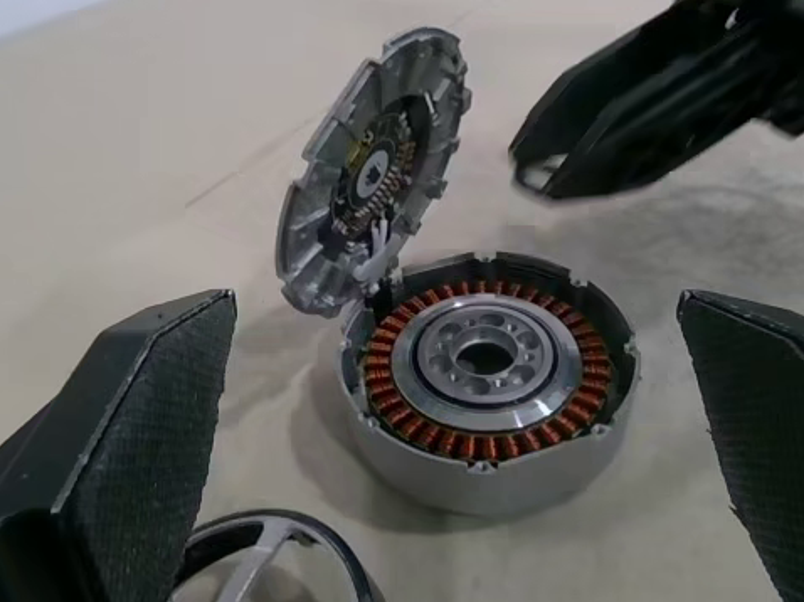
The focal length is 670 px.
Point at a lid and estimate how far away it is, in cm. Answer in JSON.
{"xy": [379, 152], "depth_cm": 18.4}
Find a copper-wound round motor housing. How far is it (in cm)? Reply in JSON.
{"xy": [491, 365], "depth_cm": 20.3}
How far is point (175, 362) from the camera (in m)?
0.081
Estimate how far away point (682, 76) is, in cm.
16.9
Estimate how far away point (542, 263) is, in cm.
22.4
